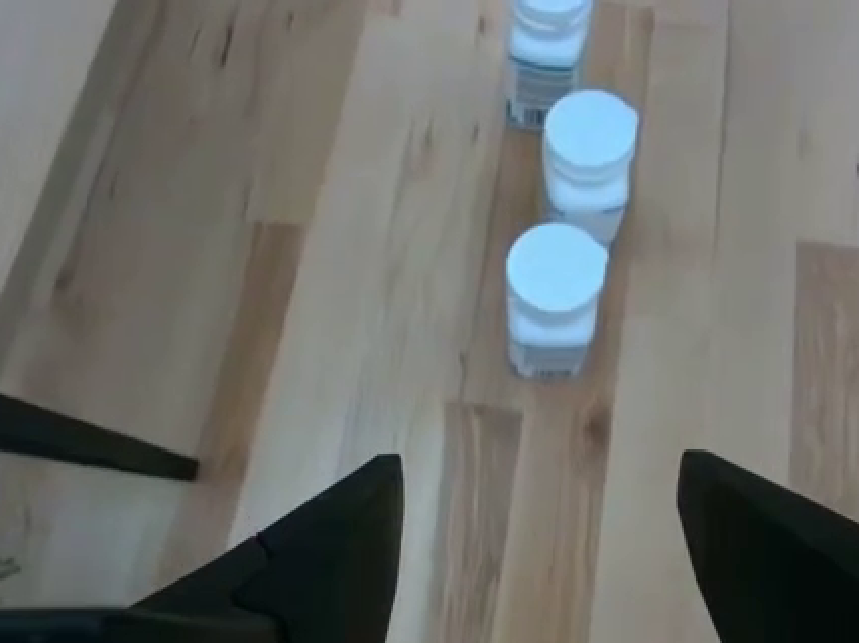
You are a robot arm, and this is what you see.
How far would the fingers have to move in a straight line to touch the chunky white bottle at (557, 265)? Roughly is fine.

6 inches in a straight line.

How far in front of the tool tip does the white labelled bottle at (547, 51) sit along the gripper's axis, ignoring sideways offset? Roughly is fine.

10 inches more.

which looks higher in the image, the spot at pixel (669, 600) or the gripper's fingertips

In the image, the gripper's fingertips appear higher than the spot at pixel (669, 600).

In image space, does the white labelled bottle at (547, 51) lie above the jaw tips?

Yep.

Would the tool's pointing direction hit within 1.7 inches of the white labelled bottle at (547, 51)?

nope

